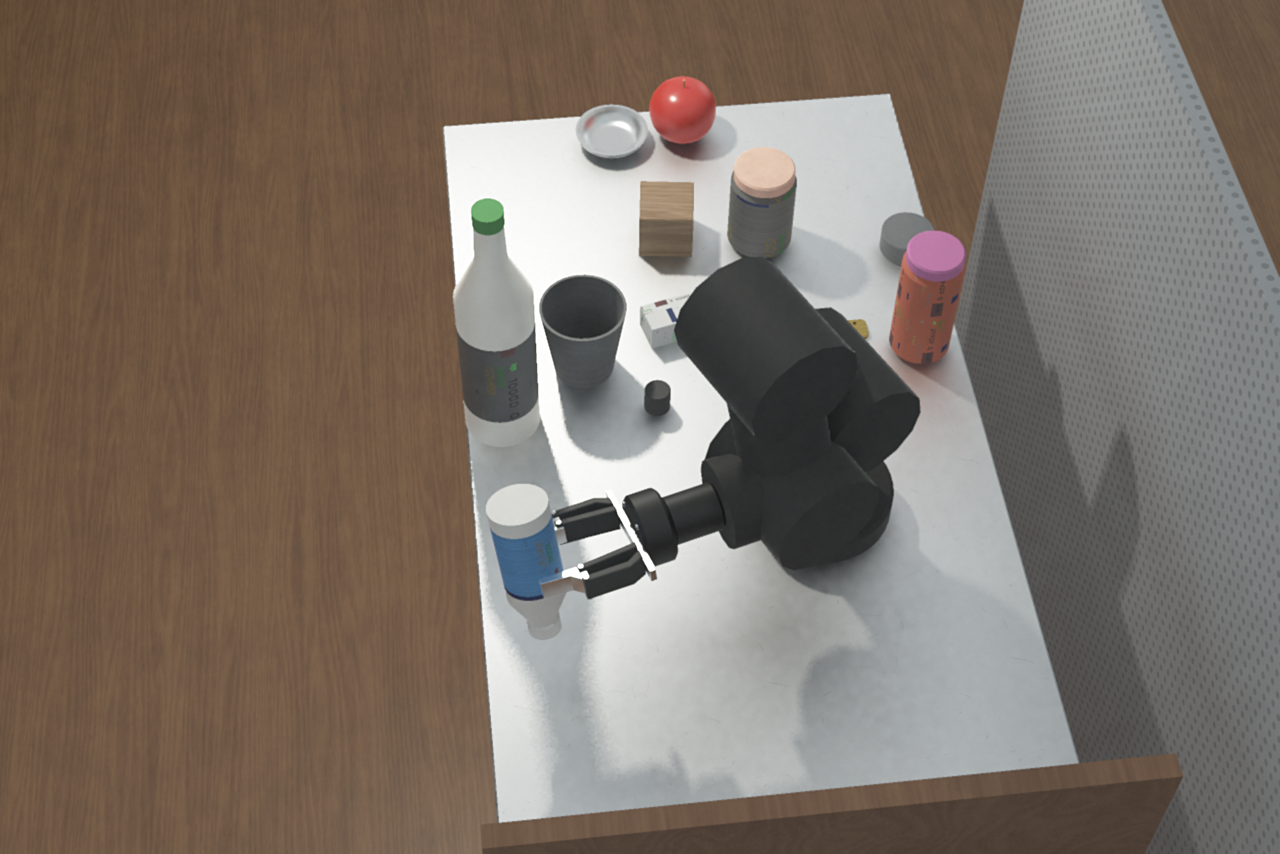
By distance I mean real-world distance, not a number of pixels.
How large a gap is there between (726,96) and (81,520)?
140.7 centimetres

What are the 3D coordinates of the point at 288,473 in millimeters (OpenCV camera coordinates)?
(-555, 73, 3043)

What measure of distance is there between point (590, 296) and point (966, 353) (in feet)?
2.549

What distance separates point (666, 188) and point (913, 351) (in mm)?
323

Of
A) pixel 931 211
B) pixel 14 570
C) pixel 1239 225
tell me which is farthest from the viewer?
pixel 931 211

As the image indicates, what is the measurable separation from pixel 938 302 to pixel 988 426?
0.605 metres

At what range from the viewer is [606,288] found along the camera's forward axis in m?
1.953

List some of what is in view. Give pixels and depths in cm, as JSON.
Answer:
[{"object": "jar", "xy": [927, 297], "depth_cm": 191.6}]

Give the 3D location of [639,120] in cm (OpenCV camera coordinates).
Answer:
(-0.1, -34.9, 219.8)

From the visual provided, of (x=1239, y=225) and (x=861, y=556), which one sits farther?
(x=861, y=556)

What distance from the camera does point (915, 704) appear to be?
5.772 ft

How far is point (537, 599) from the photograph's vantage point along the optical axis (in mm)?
1656

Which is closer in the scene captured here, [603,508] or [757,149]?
[603,508]

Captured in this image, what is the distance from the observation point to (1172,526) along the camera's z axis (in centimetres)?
184.8

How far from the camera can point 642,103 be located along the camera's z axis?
3566 mm

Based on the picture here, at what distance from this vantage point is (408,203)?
3.404 m

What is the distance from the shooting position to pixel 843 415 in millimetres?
1684

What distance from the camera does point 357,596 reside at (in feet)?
9.532
